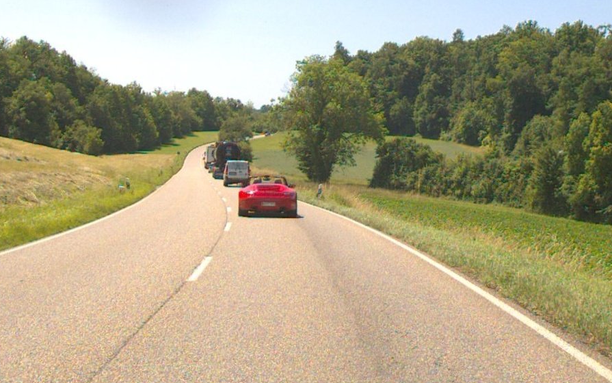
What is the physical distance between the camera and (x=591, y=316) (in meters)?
11.0

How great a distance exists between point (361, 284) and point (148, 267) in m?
3.81

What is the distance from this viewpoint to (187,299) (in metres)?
12.9

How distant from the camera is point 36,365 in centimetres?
858

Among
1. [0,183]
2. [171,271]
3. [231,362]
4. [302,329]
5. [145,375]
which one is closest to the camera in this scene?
[145,375]

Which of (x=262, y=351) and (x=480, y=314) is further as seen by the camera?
(x=480, y=314)

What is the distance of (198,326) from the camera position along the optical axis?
10.7 metres

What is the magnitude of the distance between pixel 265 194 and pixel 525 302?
20.7 metres

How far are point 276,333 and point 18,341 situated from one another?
232cm

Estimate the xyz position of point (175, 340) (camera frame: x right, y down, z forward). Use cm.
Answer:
(-115, 126, 990)

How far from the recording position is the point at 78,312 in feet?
38.6

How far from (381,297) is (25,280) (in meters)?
5.13

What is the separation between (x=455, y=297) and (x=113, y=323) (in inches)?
173

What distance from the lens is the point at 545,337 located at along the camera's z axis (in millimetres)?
10243

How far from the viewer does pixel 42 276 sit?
51.4 feet

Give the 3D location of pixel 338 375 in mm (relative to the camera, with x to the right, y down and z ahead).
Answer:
(238, 1296, 8203)

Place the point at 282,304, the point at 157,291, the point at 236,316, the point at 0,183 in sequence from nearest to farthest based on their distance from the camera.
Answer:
the point at 236,316
the point at 282,304
the point at 157,291
the point at 0,183

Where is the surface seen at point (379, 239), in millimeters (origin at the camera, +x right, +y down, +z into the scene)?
(1648, 1011, 24539)

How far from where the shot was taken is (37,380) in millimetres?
7994

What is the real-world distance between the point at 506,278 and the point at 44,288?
601cm

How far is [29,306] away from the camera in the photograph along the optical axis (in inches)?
492

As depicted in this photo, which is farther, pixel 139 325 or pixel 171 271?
pixel 171 271

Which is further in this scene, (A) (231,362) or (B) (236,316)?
(B) (236,316)
